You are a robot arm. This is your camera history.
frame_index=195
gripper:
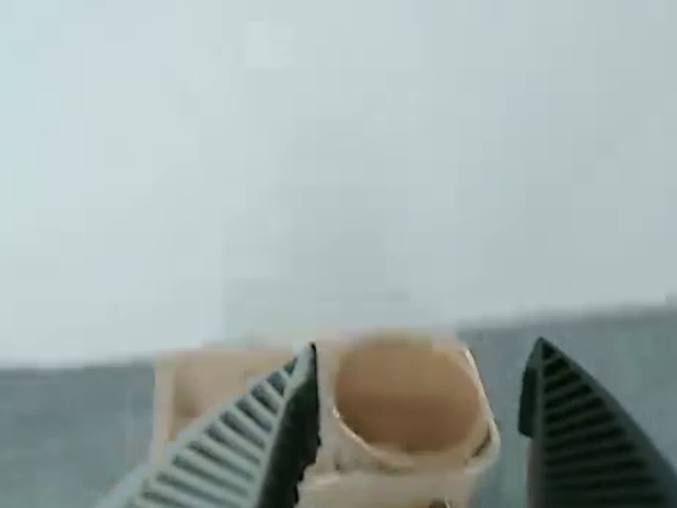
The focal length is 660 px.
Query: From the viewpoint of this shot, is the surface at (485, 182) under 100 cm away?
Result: Yes
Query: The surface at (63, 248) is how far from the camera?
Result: 45.9 cm
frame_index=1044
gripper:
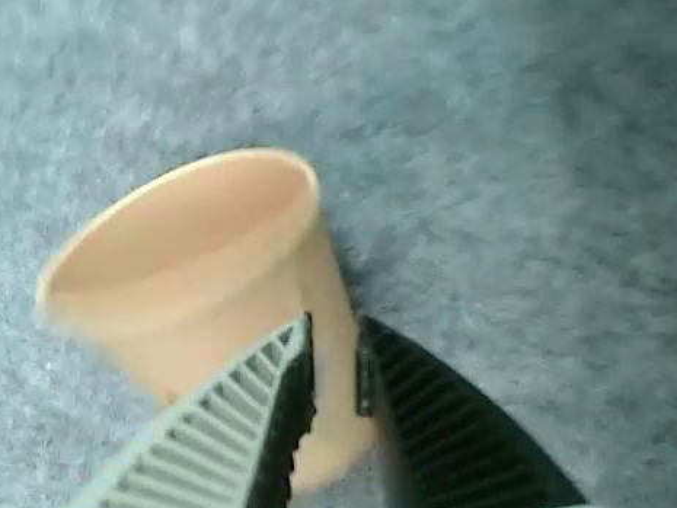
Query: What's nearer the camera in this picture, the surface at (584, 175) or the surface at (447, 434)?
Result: The surface at (447, 434)
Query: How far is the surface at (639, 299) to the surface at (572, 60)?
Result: 8.1 cm
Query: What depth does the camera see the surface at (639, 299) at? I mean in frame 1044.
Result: 21.1 cm
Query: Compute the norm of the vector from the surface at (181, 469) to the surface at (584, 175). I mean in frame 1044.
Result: 15.4 cm
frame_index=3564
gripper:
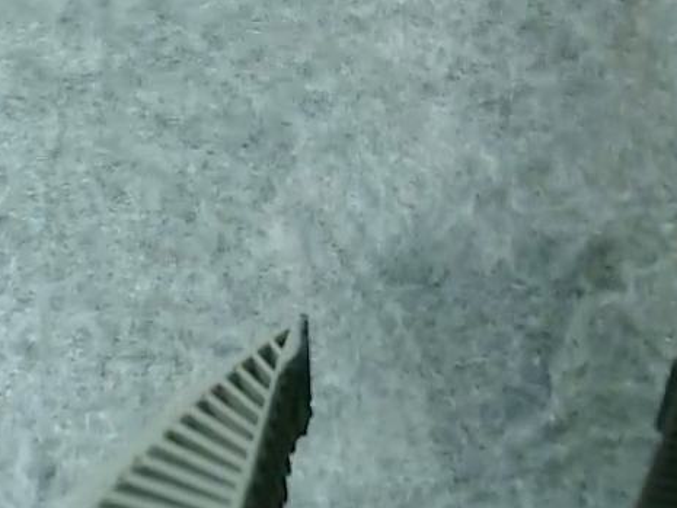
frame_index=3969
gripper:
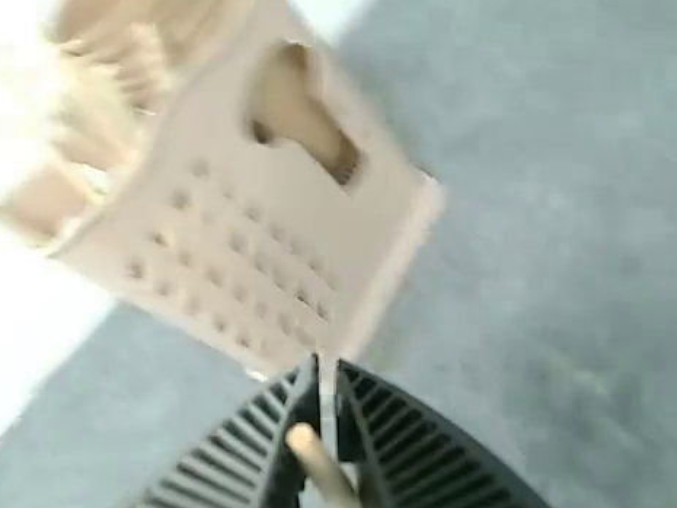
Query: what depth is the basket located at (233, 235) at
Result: 25.7 cm
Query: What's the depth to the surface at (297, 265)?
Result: 28.4 cm
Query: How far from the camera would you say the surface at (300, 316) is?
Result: 29.2 cm
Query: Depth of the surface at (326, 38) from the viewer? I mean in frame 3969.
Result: 43.9 cm
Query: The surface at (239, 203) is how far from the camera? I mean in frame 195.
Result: 45.1 cm
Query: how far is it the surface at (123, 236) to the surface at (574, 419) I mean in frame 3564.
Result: 13.4 cm
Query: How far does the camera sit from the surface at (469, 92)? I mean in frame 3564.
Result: 18.4 cm
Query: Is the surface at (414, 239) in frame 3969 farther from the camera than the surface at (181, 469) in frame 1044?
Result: Yes
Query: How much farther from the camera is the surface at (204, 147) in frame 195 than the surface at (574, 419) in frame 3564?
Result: 24.3 cm
